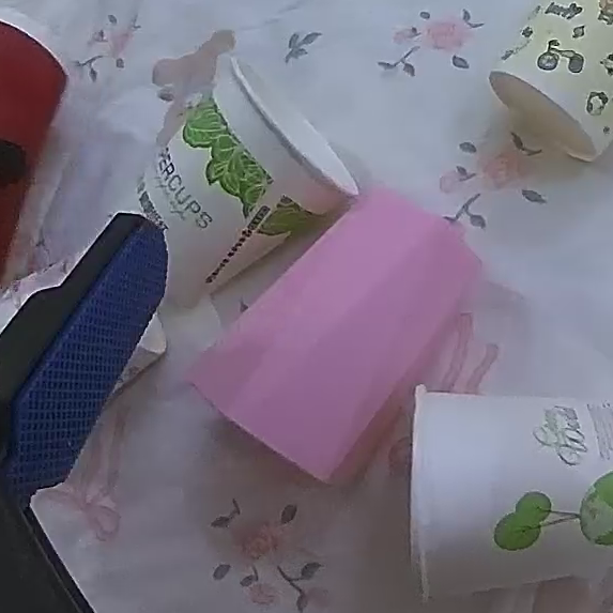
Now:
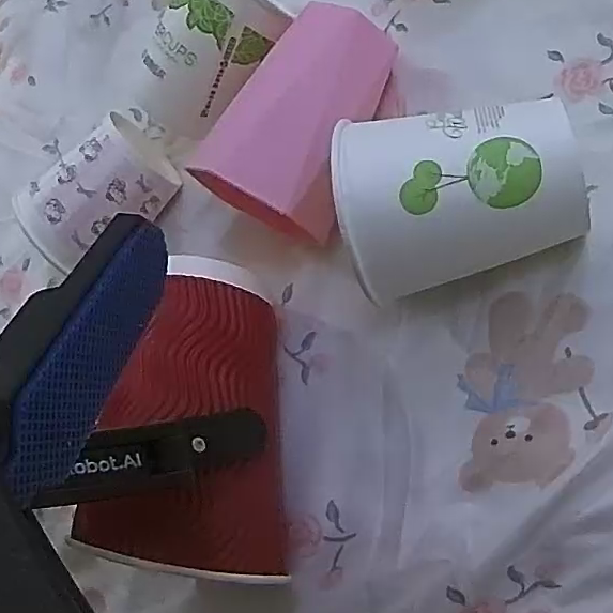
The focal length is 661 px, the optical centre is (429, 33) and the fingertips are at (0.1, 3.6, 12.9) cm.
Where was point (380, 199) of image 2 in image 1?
[467, 524]
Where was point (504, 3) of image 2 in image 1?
[612, 217]
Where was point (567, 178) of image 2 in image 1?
out of view
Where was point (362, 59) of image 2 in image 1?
[436, 288]
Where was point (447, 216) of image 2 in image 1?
[541, 547]
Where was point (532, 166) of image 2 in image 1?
out of view
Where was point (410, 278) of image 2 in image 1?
[473, 582]
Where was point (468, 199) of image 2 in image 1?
[573, 536]
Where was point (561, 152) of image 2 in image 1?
out of view
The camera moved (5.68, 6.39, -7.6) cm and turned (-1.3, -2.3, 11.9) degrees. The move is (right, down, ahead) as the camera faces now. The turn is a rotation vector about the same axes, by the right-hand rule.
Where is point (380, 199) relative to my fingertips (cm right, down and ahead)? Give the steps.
In image 1: (467, 524)
Lens distortion: too large to triangulate
Depth ≈ 20.8 cm
Right of the camera ≈ -1.6 cm
Down from the camera ≈ 5.4 cm
From the fingertips = (right, down, depth) - fingertips = (-1.6, 5.4, 20.8) - (0.1, 3.6, 12.9) = (-1.7, 1.8, 7.9) cm
Between the fingers? no
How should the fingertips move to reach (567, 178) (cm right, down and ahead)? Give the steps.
In image 1: out of view, so can't triangulate
Depth ≈ 21.0 cm
Right of the camera ≈ 4.5 cm
Down from the camera ≈ 4.8 cm
From the fingertips = (right, down, depth) - fingertips = (4.5, 4.8, 21.0) - (0.1, 3.6, 12.9) = (4.4, 1.2, 8.1) cm
Between the fingers? no
